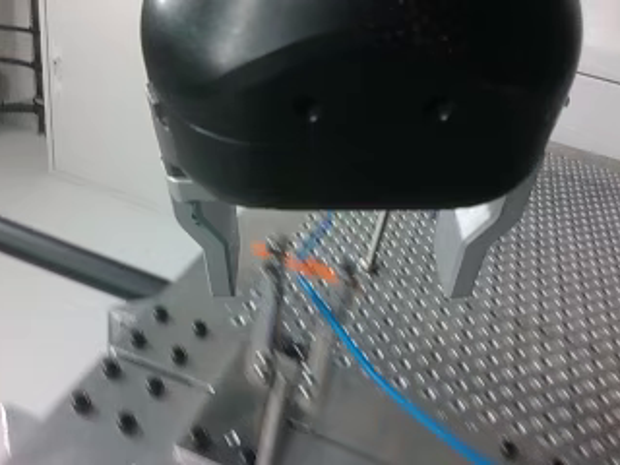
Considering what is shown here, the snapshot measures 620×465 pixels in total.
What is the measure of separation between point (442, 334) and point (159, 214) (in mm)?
1476

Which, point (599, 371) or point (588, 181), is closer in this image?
point (599, 371)

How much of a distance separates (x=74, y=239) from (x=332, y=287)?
1326 mm

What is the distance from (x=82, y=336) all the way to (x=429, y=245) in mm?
1028

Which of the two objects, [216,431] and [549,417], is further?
[549,417]

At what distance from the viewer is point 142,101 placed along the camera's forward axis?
5.473ft

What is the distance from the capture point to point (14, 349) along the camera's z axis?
4.183 ft

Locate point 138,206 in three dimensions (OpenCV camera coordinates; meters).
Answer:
(-0.535, -0.081, 1.827)

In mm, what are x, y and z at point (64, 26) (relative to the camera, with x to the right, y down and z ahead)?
(-678, -570, 1636)

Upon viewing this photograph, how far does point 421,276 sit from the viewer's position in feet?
1.717

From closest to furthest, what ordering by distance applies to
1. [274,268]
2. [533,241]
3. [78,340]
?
[274,268], [533,241], [78,340]

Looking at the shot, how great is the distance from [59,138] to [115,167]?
20.1 cm

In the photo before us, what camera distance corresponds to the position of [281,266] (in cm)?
20.5

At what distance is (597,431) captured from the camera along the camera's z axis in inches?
15.79

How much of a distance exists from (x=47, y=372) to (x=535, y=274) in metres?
1.061

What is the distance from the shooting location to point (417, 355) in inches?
16.98

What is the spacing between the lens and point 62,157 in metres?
1.850

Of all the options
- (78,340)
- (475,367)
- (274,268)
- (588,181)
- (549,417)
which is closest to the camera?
(274,268)

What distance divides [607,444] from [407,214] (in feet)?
0.972

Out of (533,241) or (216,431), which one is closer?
(216,431)

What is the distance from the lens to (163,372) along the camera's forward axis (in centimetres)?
36.6

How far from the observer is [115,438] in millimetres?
320

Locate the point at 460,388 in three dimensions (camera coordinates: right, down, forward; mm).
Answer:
(105, 109, 411)
